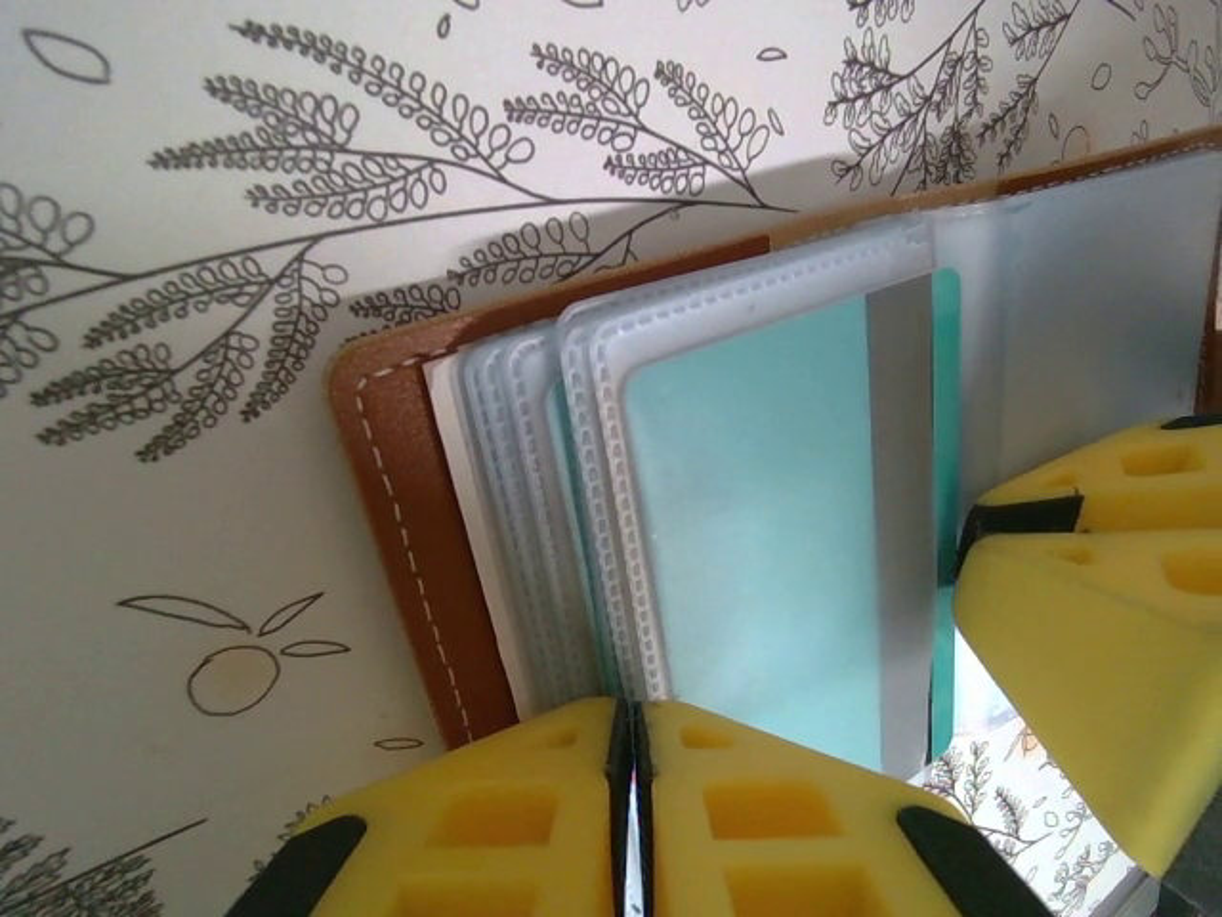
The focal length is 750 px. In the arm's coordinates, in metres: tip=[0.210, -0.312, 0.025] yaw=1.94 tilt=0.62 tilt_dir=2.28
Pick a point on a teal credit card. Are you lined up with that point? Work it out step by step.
Teal credit card: at (755, 518)
Where the gripper would land if it went straight down: (585, 691)
Offset right in the image: about 0.015 m
Offset up in the image: about 0.026 m
Image right, in the arm's axes = (cos(yaw), sin(yaw)) = (cos(1.94), sin(1.94)) = (-0.361, 0.933)
Image up, in the arm's axes = (-sin(yaw), cos(yaw)) = (-0.933, -0.361)
Move = offset right * image right + offset up * image up = 0.015 * (-0.361, 0.933) + 0.026 * (-0.933, -0.361) = (-0.030, 0.005) m
Target = tip + move = (0.210, -0.312) + (-0.030, 0.005) = (0.180, -0.307) m
Distance to move = sqrt((-0.030)^2 + 0.005^2) = 0.030 m
Lined up (within 0.02 m)? 0.030 >= 0.02, so no
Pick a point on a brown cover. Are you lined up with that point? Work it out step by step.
Brown cover: at (398, 537)
Where the gripper would land if it went straight down: (585, 691)
Offset right in the image: about -0.025 m
Offset up in the image: about 0.030 m
Image right, in the arm's axes = (cos(yaw), sin(yaw)) = (cos(1.94), sin(1.94)) = (-0.361, 0.933)
Image up, in the arm's axes = (-sin(yaw), cos(yaw)) = (-0.933, -0.361)
Move = offset right * image right + offset up * image up = -0.025 * (-0.361, 0.933) + 0.030 * (-0.933, -0.361) = (-0.019, -0.034) m
Target = tip + move = (0.210, -0.312) + (-0.019, -0.034) = (0.191, -0.346) m
Distance to move = sqrt((-0.019)^2 + (-0.034)^2) = 0.039 m
Lined up (within 0.02 m)? 0.039 >= 0.02, so no
